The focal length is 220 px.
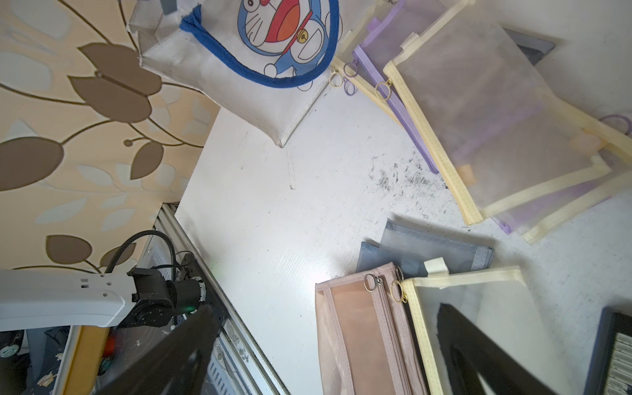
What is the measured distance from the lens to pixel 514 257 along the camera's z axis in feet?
0.791

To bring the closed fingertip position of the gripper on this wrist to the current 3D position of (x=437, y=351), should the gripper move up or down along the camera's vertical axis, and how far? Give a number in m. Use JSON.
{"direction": "down", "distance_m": 0.123}

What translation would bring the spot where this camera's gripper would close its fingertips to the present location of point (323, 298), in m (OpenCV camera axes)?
(0.004, 0.088, 0.220)

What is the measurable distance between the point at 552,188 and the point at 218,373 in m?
0.598

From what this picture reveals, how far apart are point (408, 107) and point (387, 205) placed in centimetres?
12.6

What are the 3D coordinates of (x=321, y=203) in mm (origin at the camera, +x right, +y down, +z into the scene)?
(1, 15, 382)

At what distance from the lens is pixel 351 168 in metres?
0.362

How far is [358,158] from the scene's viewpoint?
14.06 inches

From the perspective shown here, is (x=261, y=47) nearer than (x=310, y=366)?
Yes

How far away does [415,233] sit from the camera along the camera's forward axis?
0.286 m

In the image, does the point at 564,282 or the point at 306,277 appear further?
the point at 306,277

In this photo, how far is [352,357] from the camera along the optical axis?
0.288 meters

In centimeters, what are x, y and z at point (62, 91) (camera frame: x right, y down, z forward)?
(-52.1, -19.2, 44.4)

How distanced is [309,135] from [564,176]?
34.4cm

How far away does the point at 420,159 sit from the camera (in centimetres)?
30.8

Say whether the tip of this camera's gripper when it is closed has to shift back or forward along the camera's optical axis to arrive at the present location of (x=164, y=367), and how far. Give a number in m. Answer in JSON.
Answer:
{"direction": "back", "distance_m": 0.026}

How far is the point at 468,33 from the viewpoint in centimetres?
28.8

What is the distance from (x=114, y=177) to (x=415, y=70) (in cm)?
72.8

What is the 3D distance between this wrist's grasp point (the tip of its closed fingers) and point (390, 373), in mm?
244

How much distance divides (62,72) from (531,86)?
2.558 feet

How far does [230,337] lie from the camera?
1.456 ft

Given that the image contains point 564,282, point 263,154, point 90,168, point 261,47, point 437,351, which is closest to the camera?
point 564,282

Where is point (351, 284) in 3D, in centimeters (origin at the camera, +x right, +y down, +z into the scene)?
(4.3, 11.7, 30.7)

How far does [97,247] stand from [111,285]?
0.380 m

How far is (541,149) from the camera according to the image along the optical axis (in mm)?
242

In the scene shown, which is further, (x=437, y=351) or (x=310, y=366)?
(x=310, y=366)

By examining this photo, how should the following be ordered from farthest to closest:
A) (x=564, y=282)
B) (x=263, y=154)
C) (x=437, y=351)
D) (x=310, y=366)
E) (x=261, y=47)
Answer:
1. (x=263, y=154)
2. (x=310, y=366)
3. (x=261, y=47)
4. (x=437, y=351)
5. (x=564, y=282)
